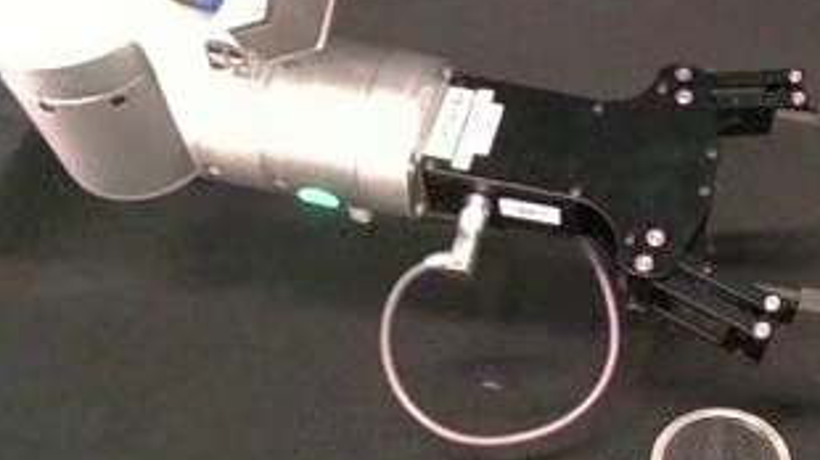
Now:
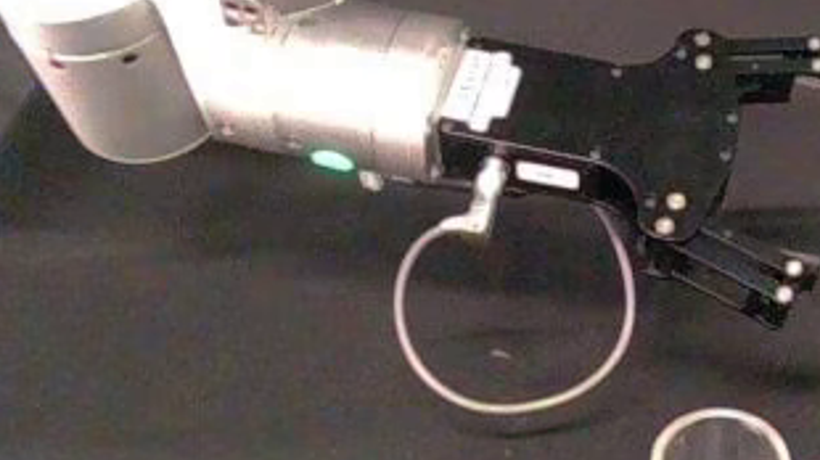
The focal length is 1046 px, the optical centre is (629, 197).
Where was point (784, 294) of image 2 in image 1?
[761, 330]
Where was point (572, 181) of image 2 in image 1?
[554, 217]
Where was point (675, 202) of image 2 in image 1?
[654, 239]
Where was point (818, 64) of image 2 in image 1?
[798, 97]
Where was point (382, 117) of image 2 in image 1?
[365, 156]
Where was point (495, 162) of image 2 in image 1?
[478, 199]
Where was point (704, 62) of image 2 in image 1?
[685, 96]
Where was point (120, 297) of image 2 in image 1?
[117, 328]
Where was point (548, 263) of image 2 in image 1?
[538, 289]
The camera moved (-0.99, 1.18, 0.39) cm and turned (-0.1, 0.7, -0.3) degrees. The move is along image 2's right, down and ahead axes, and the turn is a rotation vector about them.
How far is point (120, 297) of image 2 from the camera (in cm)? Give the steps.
In image 1: (117, 328)
Lens distortion: small
With the camera's turn undone = (117, 328) rotated by (0.1, -0.7, 0.3) degrees = (100, 324)
Parallax in y = 324 - 297 = 27 px
Pixels from centre = 324 - 197 = 127 px
Depth = (focal length * move down - pixels from centre * move ahead) / parallax = (1046 * 1.18 - 127 * 0.39) / 27 = (1234.28 - 49.53) / 27 = 1184.75 / 27 = 43.9 cm
